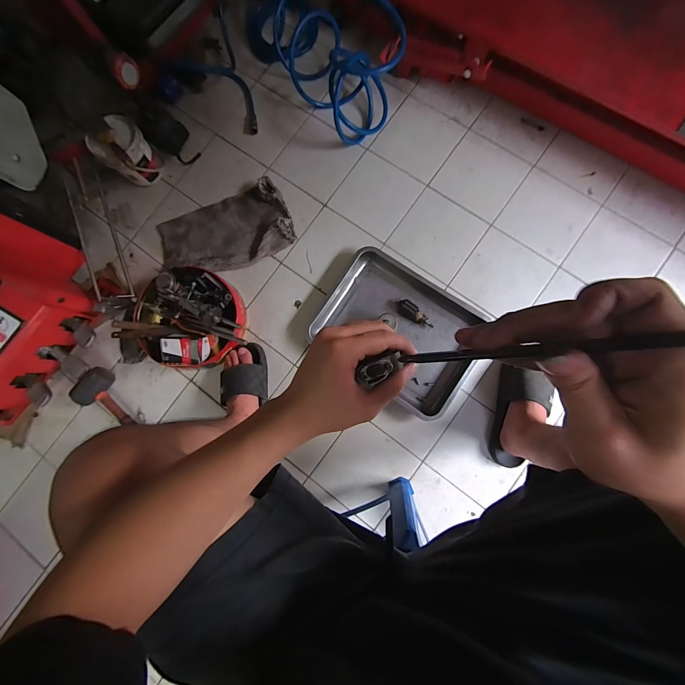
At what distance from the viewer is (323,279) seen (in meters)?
0.839

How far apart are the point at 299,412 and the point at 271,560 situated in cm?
21.5

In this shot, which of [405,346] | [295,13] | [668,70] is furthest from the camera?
[295,13]

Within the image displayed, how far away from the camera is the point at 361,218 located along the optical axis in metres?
0.840

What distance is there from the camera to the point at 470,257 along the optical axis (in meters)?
0.820

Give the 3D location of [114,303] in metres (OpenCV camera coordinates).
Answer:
(-0.560, -0.095, 0.772)

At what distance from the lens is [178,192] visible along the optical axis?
2.907 ft

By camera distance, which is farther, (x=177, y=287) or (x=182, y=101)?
(x=182, y=101)

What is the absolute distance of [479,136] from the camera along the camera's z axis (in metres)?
0.848

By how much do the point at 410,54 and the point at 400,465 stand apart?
3.441ft

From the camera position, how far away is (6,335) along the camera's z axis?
624 mm

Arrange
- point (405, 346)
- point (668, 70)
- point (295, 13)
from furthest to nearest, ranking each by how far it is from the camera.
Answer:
point (295, 13) → point (668, 70) → point (405, 346)

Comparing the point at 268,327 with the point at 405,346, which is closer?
the point at 405,346

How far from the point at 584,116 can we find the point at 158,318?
1235mm

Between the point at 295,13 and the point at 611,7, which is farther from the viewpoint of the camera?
the point at 295,13

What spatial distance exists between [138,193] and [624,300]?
1.117 metres

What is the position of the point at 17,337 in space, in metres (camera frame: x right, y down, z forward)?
(-0.659, -0.009, 0.638)

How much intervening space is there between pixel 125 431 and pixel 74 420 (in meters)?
0.656

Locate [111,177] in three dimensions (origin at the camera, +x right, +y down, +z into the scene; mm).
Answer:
(-640, -459, 872)

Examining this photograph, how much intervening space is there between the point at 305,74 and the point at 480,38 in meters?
0.480

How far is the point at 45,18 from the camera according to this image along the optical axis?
80.7 cm

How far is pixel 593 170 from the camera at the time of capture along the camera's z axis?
0.809 m

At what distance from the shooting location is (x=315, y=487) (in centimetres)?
77.2
